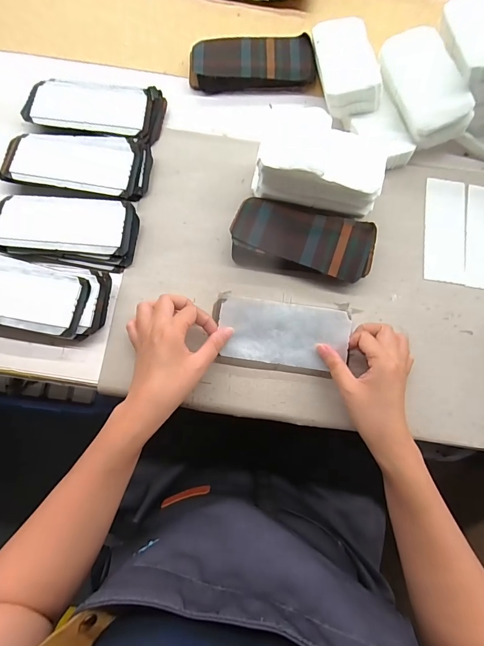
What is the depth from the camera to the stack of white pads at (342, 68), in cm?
47.9
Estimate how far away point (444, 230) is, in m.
0.466
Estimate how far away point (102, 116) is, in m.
0.475
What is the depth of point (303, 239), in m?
0.429
